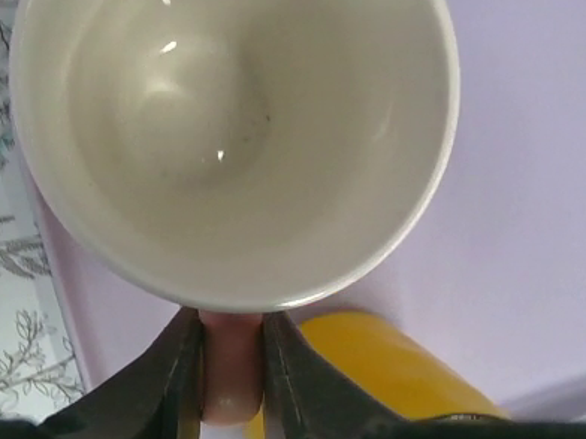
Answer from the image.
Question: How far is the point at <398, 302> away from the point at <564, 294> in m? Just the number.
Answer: 0.089

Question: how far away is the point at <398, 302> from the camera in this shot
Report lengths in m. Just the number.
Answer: 0.257

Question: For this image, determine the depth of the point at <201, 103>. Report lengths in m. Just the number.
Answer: 0.164

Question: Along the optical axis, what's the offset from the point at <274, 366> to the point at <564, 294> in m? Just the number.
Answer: 0.184

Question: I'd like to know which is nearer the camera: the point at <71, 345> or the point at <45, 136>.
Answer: point at <45, 136>

